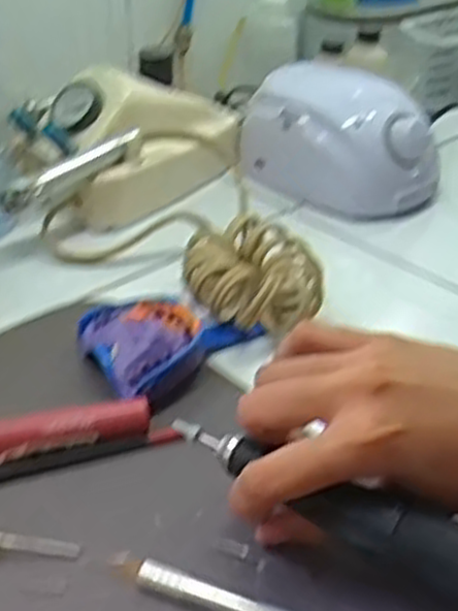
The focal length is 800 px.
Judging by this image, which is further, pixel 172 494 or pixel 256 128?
pixel 256 128

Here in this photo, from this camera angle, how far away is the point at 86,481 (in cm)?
36.1

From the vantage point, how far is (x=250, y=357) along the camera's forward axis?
1.443 ft

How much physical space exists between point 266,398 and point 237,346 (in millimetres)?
131

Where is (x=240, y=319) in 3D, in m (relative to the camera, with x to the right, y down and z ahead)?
(0.007, 0.008, 0.460)

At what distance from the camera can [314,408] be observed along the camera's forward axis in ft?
0.996

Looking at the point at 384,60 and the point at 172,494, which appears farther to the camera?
the point at 384,60

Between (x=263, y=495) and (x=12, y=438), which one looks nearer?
(x=263, y=495)

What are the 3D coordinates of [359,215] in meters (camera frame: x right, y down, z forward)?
(0.095, -0.066, 0.577)

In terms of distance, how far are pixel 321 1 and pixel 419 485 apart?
0.560 m

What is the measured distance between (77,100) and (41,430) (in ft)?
0.917

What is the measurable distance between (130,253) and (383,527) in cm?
29.2

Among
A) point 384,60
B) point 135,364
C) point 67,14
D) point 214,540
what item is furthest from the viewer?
point 384,60

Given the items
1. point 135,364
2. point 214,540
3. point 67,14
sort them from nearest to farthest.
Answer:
point 214,540 < point 135,364 < point 67,14

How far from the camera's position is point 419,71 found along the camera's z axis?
2.346 ft

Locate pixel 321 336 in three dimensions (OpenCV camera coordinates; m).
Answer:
(0.039, 0.013, 0.341)

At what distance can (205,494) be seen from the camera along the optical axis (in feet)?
1.168

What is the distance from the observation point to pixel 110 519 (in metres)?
0.344

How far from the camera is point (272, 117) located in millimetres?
597

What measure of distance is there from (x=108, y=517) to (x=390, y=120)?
13.82 inches

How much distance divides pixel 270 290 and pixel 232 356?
4.3cm

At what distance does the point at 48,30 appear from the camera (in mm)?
606

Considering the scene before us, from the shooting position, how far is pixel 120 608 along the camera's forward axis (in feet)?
1.021
